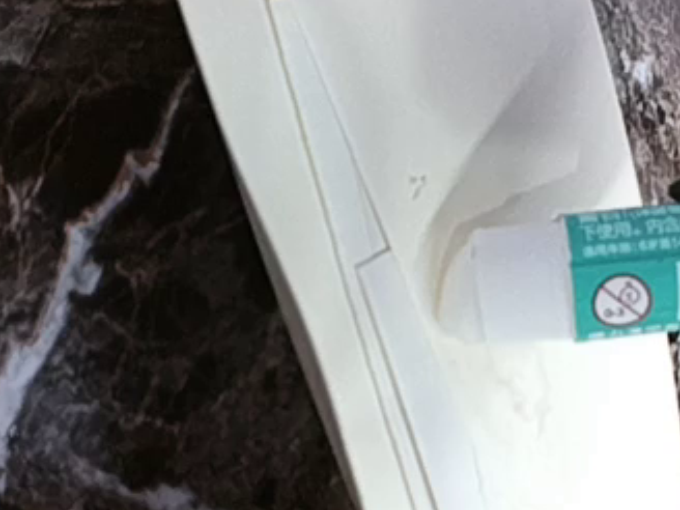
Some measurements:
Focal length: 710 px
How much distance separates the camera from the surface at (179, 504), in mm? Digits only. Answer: 98
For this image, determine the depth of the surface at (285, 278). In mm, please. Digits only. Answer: 110
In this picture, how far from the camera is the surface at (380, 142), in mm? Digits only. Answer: 122
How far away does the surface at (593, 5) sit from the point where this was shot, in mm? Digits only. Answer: 166
